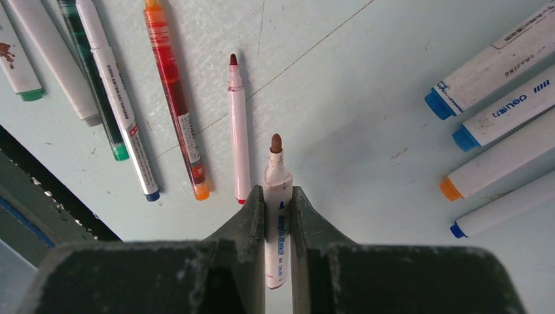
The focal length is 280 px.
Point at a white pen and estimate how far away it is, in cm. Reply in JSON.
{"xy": [103, 53], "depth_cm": 14.7}
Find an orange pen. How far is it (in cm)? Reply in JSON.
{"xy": [156, 24], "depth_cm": 13.2}
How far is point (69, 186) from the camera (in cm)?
22.3
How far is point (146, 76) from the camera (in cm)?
15.6
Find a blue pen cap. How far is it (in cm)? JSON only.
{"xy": [434, 101], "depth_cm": 11.5}
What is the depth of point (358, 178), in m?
0.154
